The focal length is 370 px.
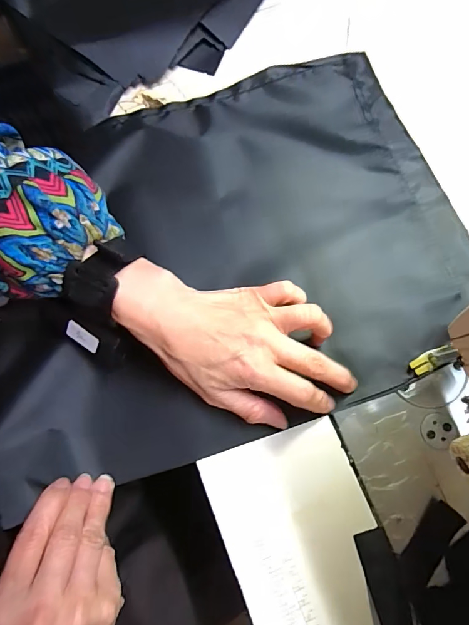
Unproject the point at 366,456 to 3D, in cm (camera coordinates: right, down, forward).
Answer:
(10.2, 11.1, 28.1)

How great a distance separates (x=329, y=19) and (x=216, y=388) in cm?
44.2

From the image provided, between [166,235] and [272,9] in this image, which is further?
[272,9]

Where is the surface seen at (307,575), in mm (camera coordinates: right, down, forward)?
(52, 189, 260)

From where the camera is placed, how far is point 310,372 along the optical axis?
26.2 cm

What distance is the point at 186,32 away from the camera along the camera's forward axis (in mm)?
369

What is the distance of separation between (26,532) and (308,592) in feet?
0.643

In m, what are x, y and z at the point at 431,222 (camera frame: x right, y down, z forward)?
(0.168, -0.077, 0.316)

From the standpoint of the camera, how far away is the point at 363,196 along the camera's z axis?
331 mm

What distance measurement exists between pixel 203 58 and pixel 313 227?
8.30 inches

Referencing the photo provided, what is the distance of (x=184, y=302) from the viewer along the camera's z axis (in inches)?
10.56

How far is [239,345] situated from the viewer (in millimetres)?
257

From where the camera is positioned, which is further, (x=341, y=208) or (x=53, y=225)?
(x=341, y=208)

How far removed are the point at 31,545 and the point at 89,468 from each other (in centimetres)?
6.3

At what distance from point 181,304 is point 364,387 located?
157mm

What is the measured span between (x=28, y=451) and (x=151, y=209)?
219 mm

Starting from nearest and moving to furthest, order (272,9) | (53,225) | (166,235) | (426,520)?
(53,225) → (426,520) → (166,235) → (272,9)

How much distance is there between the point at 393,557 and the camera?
0.857ft

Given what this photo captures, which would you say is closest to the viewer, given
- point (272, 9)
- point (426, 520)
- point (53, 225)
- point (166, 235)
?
point (53, 225)

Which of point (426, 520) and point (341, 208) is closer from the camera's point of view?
point (426, 520)

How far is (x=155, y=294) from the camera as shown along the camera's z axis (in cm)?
26.4

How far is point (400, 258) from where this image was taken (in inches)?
12.31

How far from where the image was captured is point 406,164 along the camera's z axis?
13.07 inches
